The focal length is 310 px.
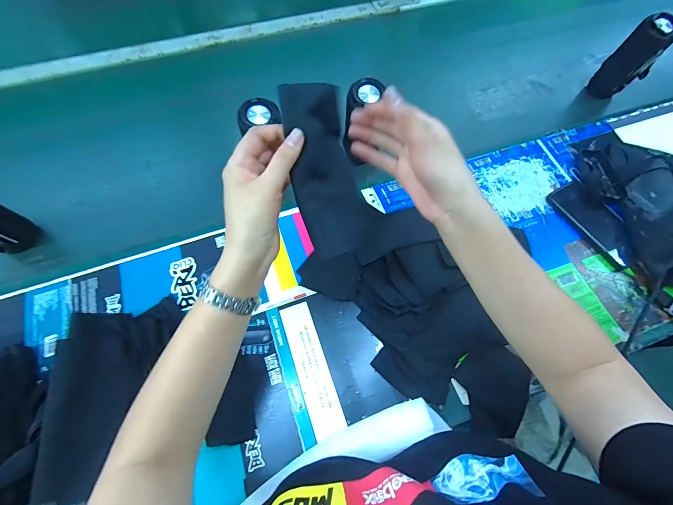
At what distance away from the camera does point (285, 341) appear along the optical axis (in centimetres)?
44.2

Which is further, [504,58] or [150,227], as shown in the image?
[504,58]

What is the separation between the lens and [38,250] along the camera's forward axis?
51.7 cm

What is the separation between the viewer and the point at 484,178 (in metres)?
0.570

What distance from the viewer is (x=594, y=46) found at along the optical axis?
0.729m

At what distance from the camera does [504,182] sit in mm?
567

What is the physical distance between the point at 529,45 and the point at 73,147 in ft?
3.222

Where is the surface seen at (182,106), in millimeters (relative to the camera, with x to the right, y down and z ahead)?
(-303, -287, 613)

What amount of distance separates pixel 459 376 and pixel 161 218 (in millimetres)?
530

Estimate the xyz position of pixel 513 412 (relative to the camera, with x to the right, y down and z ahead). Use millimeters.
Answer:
(233, 212, 411)

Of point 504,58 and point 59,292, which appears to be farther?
point 504,58

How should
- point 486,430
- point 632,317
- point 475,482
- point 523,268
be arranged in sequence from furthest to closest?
1. point 632,317
2. point 486,430
3. point 523,268
4. point 475,482

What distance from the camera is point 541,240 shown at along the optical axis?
515 mm

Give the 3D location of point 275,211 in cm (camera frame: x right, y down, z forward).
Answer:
(-5.6, -3.8, 28.6)

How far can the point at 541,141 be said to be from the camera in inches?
23.79

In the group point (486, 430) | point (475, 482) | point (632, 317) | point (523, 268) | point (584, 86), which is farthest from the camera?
point (584, 86)

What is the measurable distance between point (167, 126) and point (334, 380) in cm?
54.9

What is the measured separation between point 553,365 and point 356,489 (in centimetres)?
23.4

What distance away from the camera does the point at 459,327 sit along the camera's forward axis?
431 mm

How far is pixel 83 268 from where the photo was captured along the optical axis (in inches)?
18.92

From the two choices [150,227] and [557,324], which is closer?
[557,324]

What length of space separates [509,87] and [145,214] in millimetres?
784

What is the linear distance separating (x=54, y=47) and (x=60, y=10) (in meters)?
0.166
